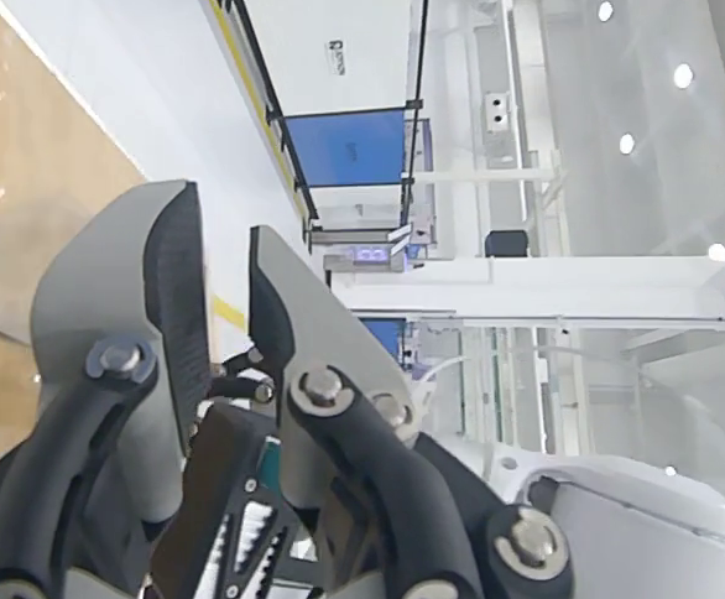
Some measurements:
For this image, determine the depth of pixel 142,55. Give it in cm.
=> Seen from the camera, pixel 142,55 lies at a depth of 204.4 centimeters.
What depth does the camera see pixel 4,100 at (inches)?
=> In camera coordinates, pixel 4,100 has a depth of 7.5 inches.
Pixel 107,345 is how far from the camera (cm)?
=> In camera coordinates, pixel 107,345 has a depth of 8.8 centimeters.
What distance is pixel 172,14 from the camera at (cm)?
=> The z-distance from the camera to pixel 172,14 is 232.7 centimeters.
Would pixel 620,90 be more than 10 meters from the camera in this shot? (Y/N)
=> N
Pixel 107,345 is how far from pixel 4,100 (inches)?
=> Pixel 4,100 and pixel 107,345 sit about 6.2 inches from each other.
